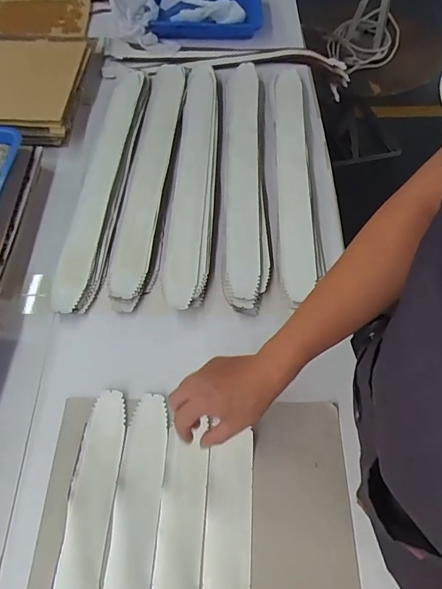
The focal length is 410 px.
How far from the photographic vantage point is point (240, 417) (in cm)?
44.0

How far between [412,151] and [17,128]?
159.8 centimetres

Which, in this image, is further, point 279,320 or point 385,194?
point 385,194

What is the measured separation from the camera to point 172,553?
0.46 metres

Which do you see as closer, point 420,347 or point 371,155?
point 420,347

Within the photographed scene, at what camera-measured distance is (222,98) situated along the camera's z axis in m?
0.85

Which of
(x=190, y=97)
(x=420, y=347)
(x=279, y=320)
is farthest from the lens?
(x=190, y=97)

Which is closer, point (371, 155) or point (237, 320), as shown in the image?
point (237, 320)

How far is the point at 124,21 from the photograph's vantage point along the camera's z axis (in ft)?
3.19

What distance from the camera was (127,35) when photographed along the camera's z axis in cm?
93.7

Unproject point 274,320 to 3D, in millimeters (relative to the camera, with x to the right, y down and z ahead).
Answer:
(79, 39, 609)

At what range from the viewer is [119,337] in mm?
586

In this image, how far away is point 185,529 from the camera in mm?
476

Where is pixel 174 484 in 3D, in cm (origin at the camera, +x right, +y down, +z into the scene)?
(-5.7, 23.1, 49.7)

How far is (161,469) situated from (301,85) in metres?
0.76

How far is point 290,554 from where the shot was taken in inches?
19.69

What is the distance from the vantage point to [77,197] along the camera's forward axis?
75.5 cm

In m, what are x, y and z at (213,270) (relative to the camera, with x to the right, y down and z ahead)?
(-0.012, -0.038, 0.641)

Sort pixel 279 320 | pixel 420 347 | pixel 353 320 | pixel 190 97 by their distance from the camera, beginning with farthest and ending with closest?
1. pixel 190 97
2. pixel 279 320
3. pixel 353 320
4. pixel 420 347

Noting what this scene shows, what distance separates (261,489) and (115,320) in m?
0.30

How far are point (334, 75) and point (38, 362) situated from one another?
88.0cm

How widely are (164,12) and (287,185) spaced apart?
54.0 cm

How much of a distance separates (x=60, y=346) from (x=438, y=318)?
19.03 inches
